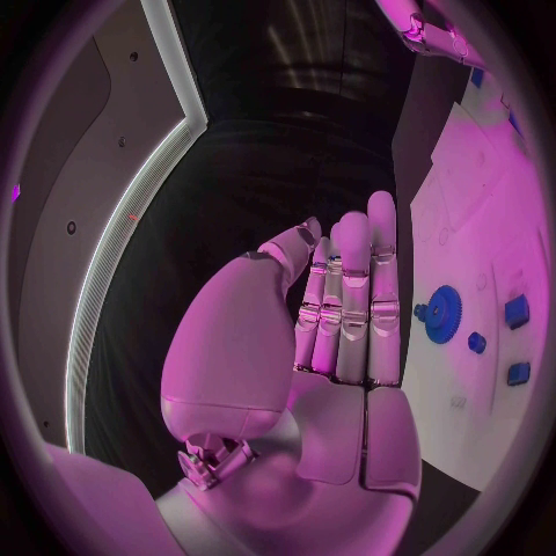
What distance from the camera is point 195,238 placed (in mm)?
899

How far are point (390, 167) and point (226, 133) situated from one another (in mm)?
1480

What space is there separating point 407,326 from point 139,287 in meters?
1.386

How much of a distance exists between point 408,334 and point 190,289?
3.028ft

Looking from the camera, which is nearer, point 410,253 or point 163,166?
point 410,253

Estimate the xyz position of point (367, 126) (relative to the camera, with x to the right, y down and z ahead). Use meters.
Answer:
(0.718, -0.998, 0.943)

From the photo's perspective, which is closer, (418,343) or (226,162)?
(418,343)

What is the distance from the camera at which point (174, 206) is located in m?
1.054

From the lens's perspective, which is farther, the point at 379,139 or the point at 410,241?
the point at 379,139

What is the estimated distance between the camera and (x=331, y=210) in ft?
2.618

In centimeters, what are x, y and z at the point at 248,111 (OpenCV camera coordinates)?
(-32.4, -137.9, 126.0)

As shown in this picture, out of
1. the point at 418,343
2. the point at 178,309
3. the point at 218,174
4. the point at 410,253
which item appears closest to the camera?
the point at 418,343

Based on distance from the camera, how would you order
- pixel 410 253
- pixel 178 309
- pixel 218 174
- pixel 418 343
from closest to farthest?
pixel 418 343, pixel 410 253, pixel 178 309, pixel 218 174

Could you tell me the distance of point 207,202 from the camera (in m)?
0.980

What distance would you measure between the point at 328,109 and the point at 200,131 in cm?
146.1

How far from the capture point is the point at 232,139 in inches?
47.49

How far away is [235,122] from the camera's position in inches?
52.23

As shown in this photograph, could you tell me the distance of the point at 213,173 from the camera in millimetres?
1080

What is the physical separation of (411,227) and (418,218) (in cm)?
3.0

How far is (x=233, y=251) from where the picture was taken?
0.813m

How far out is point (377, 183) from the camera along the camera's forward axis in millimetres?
815

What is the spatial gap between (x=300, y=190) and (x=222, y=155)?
0.787 m

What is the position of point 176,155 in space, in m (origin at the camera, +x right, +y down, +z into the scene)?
(-1.141, -1.091, 1.320)
